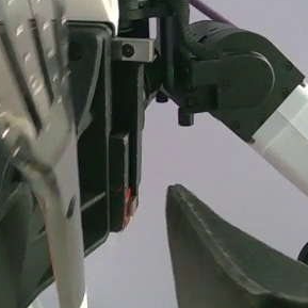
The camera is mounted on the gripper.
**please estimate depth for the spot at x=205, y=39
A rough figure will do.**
31 centimetres.

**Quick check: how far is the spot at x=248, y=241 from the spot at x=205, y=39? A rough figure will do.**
23 centimetres.

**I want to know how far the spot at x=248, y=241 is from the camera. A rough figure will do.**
10 centimetres.

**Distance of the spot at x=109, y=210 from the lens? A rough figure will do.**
22 centimetres.

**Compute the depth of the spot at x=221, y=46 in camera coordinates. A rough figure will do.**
29 centimetres.

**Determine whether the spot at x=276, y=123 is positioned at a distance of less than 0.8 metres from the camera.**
Yes.

